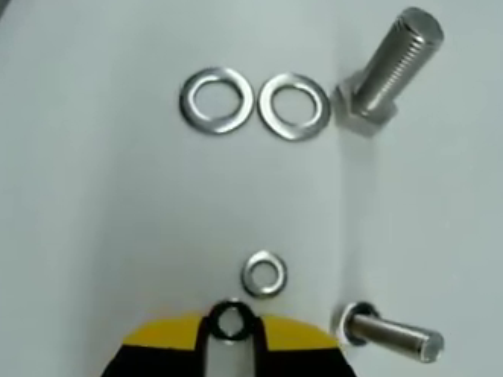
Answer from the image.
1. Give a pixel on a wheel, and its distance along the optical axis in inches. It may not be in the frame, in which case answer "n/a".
n/a
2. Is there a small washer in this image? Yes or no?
Yes.
